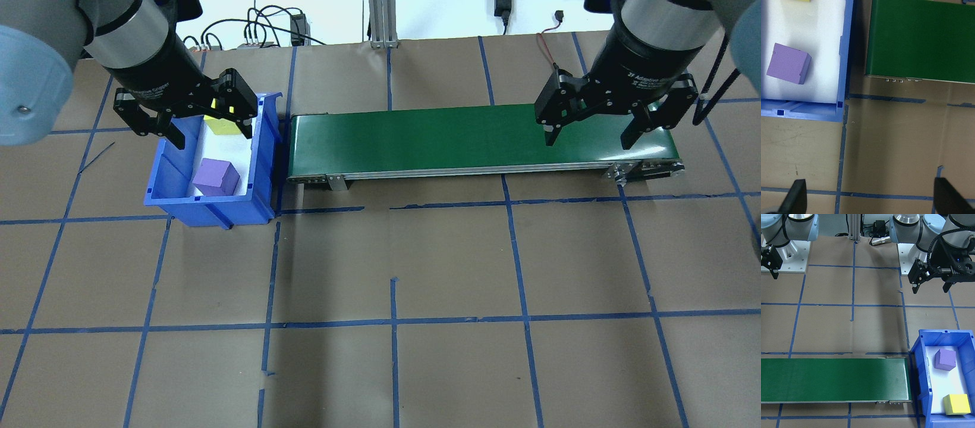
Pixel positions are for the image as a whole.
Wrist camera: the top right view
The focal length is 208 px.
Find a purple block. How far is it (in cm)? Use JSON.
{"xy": [787, 63], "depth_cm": 38.1}
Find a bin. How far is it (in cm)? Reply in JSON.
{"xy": [784, 110], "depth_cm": 34.2}
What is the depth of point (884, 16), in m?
0.397
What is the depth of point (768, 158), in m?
0.492
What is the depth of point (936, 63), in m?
0.410
